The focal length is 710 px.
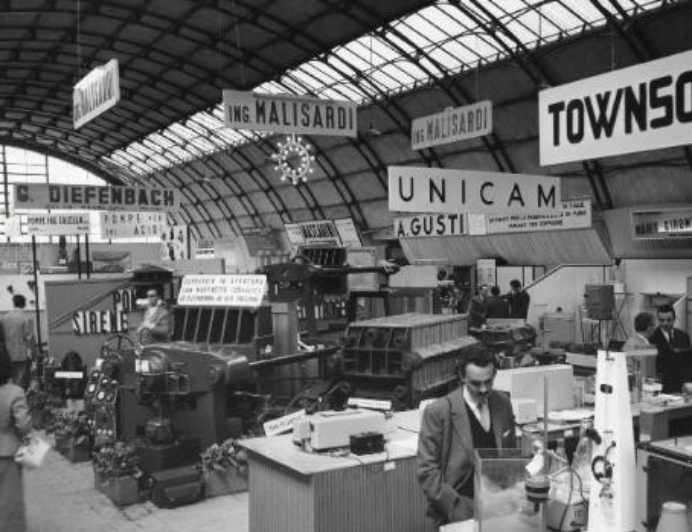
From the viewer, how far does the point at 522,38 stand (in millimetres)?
16339

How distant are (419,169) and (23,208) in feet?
24.2

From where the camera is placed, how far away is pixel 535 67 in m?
16.8

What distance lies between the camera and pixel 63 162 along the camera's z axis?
3578 centimetres

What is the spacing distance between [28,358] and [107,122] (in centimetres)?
2097

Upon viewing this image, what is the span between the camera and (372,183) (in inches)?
959

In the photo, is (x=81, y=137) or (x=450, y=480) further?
(x=81, y=137)

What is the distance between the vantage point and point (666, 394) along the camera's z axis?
5.89m

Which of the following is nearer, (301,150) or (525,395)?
(525,395)

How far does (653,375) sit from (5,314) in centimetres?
882

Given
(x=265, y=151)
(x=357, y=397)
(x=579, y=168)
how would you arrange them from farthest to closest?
(x=265, y=151) → (x=579, y=168) → (x=357, y=397)

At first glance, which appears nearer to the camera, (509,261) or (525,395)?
(525,395)

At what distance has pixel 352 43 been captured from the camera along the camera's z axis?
18771 mm

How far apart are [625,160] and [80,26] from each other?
14.9m

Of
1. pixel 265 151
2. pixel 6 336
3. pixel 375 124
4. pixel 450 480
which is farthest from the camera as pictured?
pixel 265 151

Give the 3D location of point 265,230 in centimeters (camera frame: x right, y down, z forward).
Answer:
(-354, -154, 3120)

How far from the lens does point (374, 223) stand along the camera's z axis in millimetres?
25395

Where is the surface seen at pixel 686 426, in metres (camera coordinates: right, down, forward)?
(2.70, 1.27, 5.62)

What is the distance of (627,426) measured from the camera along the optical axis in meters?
2.73

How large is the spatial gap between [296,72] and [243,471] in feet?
53.4

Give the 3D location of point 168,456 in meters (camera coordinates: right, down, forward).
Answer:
(-1.77, 1.89, 6.94)

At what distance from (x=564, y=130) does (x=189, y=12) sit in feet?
54.3

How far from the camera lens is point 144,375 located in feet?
22.2
